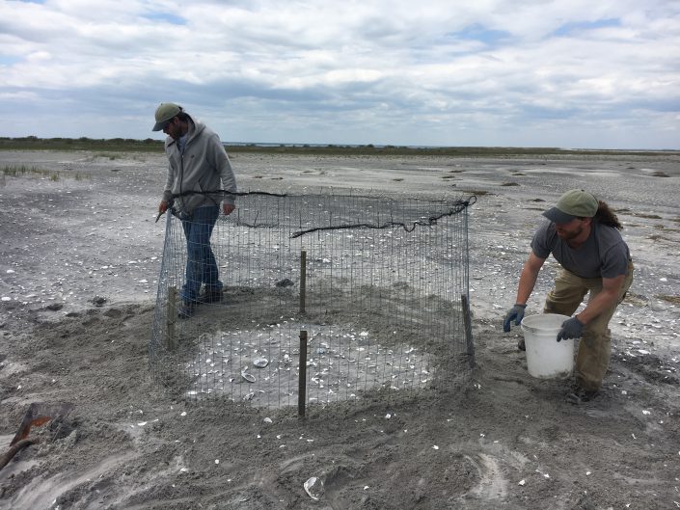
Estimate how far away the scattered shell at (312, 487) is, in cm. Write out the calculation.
Endpoints: (314, 476), (314, 500)
True size ≈ 15.5 cm
Size in the image = 500 − 476 = 24 px
Focal length ≈ 550 px
Distance from the camera = focal length × true size ÷ size in the image = 550 × 15.5 ÷ 24 = 355.2 cm
